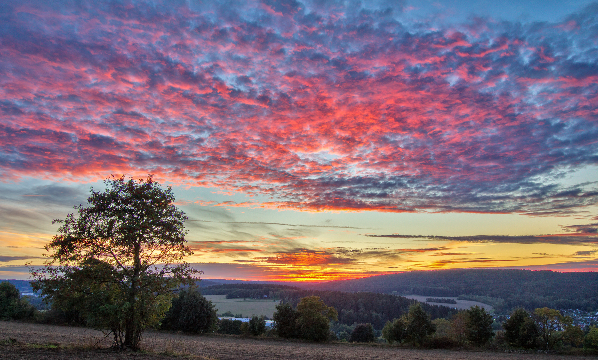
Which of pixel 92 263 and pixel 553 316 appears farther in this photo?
pixel 553 316

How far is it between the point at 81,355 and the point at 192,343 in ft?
83.1

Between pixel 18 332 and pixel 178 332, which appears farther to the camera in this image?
pixel 178 332

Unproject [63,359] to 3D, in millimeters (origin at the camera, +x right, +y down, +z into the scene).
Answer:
(-10781, 8190, 13211)

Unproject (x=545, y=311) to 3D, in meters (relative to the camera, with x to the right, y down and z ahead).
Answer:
(39.72, 21.21, 46.50)

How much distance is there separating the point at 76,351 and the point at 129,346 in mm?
2620

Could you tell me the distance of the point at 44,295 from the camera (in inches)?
642

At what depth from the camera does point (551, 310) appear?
4684 centimetres

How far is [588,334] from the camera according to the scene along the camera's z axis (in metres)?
44.3

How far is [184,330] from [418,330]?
4447 centimetres

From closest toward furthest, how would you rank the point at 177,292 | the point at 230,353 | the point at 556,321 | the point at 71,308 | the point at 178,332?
1. the point at 71,308
2. the point at 177,292
3. the point at 230,353
4. the point at 556,321
5. the point at 178,332

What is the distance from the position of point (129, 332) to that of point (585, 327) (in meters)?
95.1

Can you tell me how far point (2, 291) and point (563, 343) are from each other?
358 ft

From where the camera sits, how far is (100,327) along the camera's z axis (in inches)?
655

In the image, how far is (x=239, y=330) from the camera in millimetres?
68688

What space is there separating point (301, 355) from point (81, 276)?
20.9 meters

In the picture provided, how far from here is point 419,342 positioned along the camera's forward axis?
175 ft

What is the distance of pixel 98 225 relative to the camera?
17766 millimetres

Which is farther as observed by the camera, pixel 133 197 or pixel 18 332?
pixel 18 332

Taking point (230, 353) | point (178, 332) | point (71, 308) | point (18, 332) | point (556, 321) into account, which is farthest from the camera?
point (178, 332)

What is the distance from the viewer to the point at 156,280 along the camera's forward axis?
1742 cm

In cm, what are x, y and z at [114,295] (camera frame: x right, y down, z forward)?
(-1073, 675, 1684)

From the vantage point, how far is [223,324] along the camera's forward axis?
7362 centimetres
